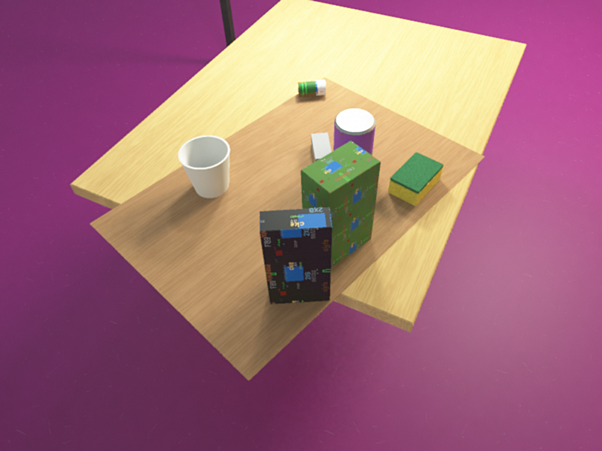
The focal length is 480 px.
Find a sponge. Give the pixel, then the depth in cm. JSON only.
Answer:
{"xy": [415, 178], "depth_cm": 86.5}

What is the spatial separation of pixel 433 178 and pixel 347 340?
69.6 cm

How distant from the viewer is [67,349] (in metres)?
1.427

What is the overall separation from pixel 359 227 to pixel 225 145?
29.3cm

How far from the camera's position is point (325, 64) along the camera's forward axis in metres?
1.192

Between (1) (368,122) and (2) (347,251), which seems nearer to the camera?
(2) (347,251)

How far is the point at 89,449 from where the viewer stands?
4.070 feet

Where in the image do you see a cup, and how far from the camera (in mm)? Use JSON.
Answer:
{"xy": [205, 157], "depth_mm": 912}

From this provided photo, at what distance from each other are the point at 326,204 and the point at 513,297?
106.0 cm

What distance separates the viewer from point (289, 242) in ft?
2.081

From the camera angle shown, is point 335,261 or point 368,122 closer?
point 335,261

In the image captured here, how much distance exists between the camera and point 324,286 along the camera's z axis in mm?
718

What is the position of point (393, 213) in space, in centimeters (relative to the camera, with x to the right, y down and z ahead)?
(16.5, -2.1, 86.2)

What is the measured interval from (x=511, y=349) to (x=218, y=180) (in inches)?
39.76

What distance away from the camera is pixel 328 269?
2.248 feet

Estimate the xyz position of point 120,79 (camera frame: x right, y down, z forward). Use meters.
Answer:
(-0.878, -0.713, 2.363)

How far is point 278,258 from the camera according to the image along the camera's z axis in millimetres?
660

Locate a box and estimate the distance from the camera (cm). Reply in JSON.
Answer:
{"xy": [344, 195], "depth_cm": 68.0}

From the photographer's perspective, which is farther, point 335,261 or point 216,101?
point 216,101

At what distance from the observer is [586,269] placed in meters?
1.557
